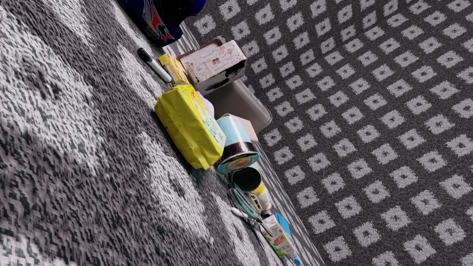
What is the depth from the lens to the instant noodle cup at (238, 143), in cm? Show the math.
Edges: (229, 114), (229, 172)
Real size parallel to the image plane ≈ 15.0 cm
Size in the image = 172 - 114 = 58 px
Focal length ≈ 340 px
Depth = focal length * real size / size in the image = 340 * 15.0 / 58 = 87.9 cm
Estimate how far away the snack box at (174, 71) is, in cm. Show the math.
Edges: (165, 53), (183, 84)
Real size parallel to the image plane ≈ 10.5 cm
Size in the image = sqrt((183 - 165)^2 + (84 - 53)^2) = 36 px
Depth = focal length * real size / size in the image = 340 * 10.5 / 36 = 99.2 cm
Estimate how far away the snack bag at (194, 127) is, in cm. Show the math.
Edges: (167, 91), (215, 163)
Real size parallel to the image plane ≈ 18.0 cm
Size in the image = sqrt((215 - 167)^2 + (163 - 91)^2) = 87 px
Depth = focal length * real size / size in the image = 340 * 18.0 / 87 = 70.3 cm
